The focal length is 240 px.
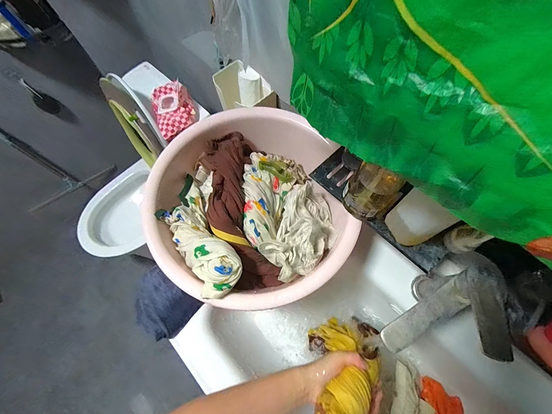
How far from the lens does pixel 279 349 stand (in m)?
0.553

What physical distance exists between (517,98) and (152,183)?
18.40 inches

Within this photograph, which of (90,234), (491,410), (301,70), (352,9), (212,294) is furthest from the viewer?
(90,234)

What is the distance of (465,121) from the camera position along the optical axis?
0.146m

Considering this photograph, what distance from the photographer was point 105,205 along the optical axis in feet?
3.548

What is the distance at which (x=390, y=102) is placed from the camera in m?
0.179

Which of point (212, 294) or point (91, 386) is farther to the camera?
point (91, 386)

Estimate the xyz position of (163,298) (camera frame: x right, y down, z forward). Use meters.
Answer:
(-0.227, 0.185, 0.488)

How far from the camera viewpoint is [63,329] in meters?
1.211

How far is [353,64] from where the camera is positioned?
0.602ft

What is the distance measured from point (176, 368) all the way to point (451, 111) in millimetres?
1479

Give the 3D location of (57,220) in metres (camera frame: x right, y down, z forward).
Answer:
(-1.215, 0.077, 1.341)

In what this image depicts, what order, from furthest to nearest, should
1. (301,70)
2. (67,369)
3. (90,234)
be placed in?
(67,369), (90,234), (301,70)

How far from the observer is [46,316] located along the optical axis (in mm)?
1203

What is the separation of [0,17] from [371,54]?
1483 millimetres

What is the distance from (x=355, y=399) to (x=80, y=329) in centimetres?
145.9

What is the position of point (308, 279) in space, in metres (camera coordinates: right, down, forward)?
(0.051, 0.115, 0.386)

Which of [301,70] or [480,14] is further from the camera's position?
[301,70]

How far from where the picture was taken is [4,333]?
1.133 metres

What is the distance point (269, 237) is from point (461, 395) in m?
0.531

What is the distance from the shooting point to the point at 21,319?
1.174 m

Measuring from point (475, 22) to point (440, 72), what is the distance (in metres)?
0.028

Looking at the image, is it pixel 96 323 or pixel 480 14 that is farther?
pixel 96 323
